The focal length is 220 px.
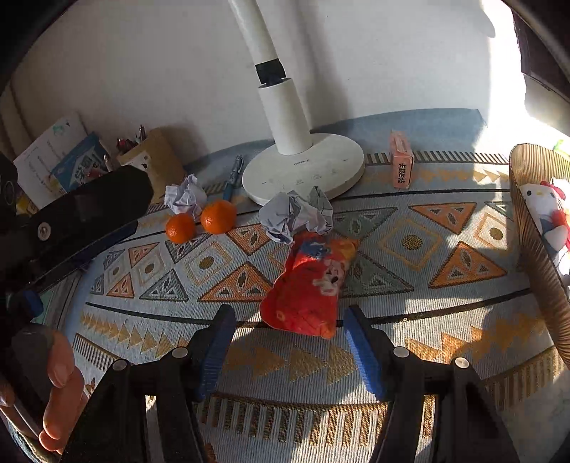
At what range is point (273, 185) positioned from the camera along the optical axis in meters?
0.242

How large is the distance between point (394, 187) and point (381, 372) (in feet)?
0.658

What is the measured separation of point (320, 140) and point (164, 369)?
0.309 meters

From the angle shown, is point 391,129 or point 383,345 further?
point 391,129

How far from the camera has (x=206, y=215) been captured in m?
0.225

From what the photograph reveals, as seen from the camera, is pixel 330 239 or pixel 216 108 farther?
pixel 216 108

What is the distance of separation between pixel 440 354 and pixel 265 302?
0.427 feet

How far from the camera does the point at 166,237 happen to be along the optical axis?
10.98 inches

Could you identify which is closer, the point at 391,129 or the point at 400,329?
the point at 400,329

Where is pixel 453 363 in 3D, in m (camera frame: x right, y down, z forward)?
(0.068, 0.046, 0.062)

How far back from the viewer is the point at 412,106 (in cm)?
24.9

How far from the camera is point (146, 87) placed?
0.244 meters

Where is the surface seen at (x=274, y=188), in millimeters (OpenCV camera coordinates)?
(-14, -71, 238)

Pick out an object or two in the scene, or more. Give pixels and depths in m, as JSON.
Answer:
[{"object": "patterned mat", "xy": [410, 242], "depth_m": 0.168}, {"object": "red snack packet", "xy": [308, 285], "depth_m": 0.148}]

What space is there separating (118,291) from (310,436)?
0.299 m

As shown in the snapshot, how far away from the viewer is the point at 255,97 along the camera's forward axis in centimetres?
27.8

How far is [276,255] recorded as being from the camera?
7.92 inches

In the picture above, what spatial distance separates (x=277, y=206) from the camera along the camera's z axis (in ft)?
0.549
